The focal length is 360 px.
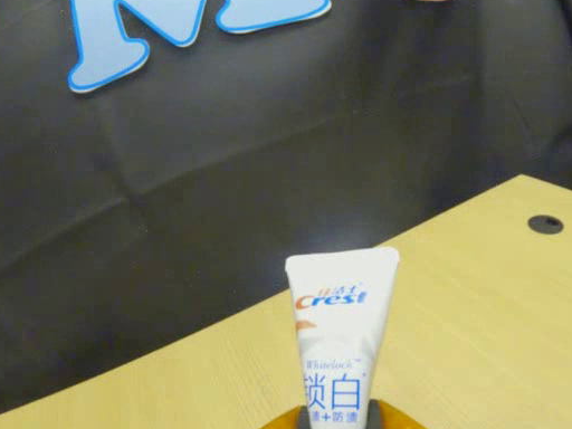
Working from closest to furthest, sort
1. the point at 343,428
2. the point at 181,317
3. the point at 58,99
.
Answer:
the point at 343,428, the point at 58,99, the point at 181,317

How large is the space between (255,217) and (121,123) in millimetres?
247

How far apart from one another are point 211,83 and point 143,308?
15.12 inches

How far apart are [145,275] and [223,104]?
294mm

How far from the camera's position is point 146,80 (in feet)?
1.368

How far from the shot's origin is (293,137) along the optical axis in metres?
0.504

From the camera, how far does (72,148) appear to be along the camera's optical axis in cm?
41.5

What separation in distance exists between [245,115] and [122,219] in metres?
0.232

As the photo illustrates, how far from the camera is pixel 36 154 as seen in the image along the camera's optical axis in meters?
0.387

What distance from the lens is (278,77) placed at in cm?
46.5

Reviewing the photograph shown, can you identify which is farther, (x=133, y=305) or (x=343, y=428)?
(x=133, y=305)

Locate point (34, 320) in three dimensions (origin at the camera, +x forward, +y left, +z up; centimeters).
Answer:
(44.3, 40.8, -16.8)

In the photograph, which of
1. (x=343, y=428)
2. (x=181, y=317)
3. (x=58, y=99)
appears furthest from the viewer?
(x=181, y=317)

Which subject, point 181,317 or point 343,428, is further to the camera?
point 181,317

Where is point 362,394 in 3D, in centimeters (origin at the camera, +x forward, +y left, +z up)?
(10.8, -2.6, -7.1)

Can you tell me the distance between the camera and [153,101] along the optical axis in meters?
0.428

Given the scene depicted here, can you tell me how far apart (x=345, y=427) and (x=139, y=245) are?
44.5 centimetres

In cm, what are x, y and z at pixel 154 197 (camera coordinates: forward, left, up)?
(47.7, 18.3, 3.1)

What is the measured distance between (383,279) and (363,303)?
0.041 ft

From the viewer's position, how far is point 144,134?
0.444 meters

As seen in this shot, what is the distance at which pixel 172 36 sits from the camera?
40.4cm

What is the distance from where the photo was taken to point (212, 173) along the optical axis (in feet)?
1.575
